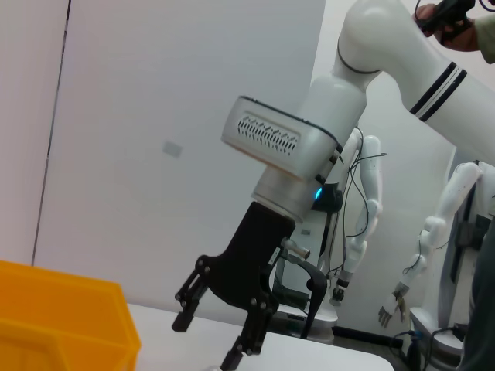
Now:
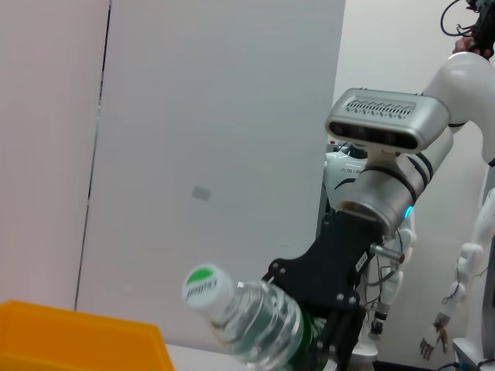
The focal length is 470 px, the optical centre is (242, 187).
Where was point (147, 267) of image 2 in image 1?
[111, 224]
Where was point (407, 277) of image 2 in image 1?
[373, 245]
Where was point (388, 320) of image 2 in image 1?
[350, 287]
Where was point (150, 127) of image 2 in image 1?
[119, 73]
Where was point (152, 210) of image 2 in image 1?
[119, 164]
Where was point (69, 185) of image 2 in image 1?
[27, 130]
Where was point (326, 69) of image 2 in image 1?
[310, 23]
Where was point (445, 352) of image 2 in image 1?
[402, 320]
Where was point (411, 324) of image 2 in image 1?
[371, 292]
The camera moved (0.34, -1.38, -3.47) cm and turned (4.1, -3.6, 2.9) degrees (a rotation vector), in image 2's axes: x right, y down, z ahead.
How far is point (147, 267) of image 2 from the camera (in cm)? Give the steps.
Match in image 1: (111, 224)
Lens distortion: small
Corrected for the turn = (111, 224) rotated by (-4.1, 3.6, -2.9) degrees = (144, 263)
Parallax in y = 263 - 267 = -4 px, too small to triangulate
Estimated depth ≈ 81.1 cm
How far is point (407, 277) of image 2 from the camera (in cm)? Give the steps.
Match in image 1: (373, 245)
Lens distortion: small
Corrected for the turn = (373, 245) rotated by (-4.1, 3.6, -2.9) degrees = (411, 273)
Parallax in x = 411 - 407 = 4 px, too small to triangulate
Estimated depth ≈ 270.1 cm
